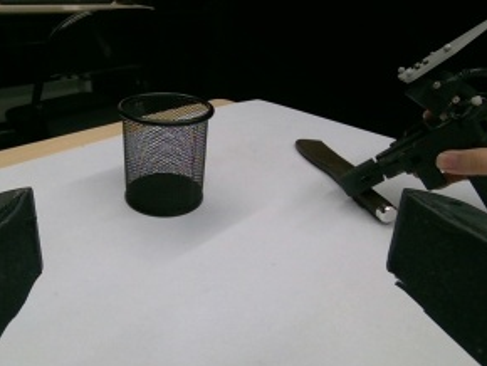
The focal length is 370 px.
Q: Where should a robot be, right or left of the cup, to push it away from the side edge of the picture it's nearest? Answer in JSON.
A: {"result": "left"}
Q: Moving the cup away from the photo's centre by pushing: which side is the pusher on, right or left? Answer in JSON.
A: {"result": "right"}
